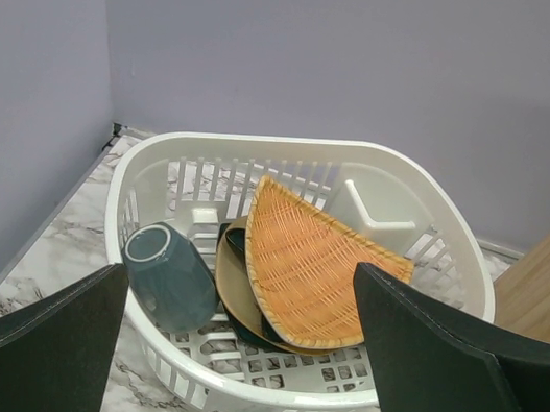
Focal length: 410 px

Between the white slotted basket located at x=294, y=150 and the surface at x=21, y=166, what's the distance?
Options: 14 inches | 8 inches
14 inches
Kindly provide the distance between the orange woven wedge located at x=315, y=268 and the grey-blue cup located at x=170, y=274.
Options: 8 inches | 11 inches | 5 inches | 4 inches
8 inches
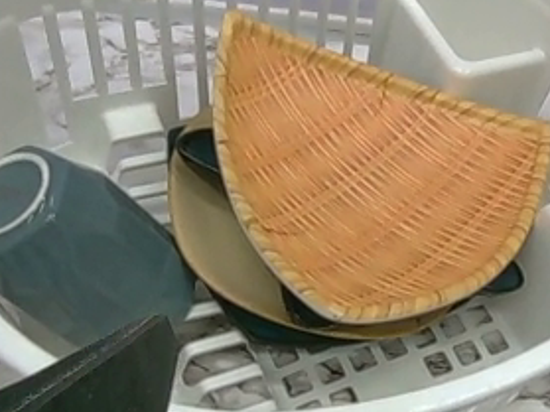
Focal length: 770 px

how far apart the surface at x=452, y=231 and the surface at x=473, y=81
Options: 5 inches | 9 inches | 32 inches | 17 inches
5 inches
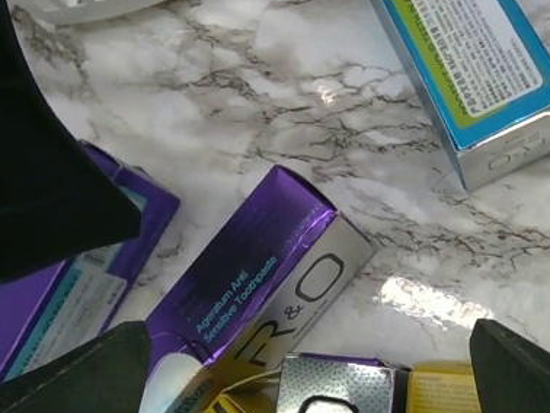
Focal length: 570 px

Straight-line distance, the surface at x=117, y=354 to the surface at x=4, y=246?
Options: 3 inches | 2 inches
3 inches
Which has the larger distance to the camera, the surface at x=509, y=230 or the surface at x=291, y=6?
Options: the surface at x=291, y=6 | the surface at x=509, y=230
the surface at x=291, y=6
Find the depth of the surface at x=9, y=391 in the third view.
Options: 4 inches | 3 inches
4 inches
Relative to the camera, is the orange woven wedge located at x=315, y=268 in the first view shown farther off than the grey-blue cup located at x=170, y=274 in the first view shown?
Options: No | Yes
Yes
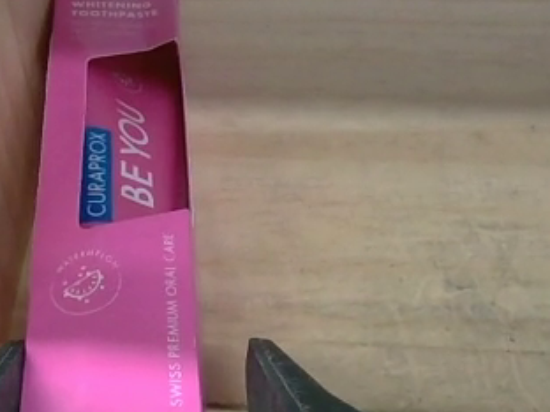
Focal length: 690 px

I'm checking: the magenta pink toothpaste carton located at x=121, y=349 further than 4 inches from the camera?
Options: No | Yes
Yes
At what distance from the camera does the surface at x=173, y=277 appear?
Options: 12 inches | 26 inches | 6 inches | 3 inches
6 inches
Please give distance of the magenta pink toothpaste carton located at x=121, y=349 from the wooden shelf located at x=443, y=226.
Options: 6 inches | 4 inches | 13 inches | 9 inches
4 inches
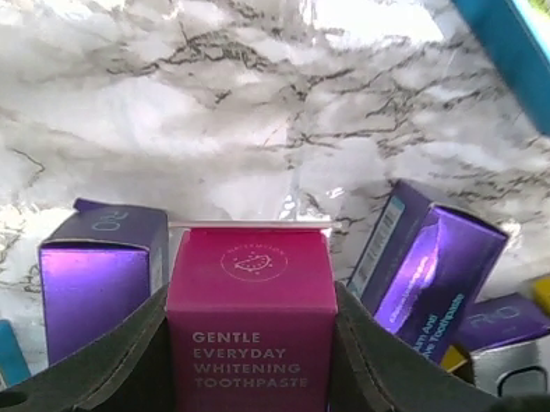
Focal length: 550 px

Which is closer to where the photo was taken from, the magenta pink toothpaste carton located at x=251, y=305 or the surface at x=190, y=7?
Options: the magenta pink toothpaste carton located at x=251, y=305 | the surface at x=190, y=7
the magenta pink toothpaste carton located at x=251, y=305
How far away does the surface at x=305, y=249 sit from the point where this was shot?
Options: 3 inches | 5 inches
5 inches
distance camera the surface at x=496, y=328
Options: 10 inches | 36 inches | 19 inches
10 inches
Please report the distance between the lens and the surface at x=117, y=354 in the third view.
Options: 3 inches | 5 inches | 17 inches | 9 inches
5 inches
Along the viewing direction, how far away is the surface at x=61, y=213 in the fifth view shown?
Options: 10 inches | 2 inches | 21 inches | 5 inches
10 inches
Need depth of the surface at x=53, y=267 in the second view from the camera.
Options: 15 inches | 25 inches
15 inches
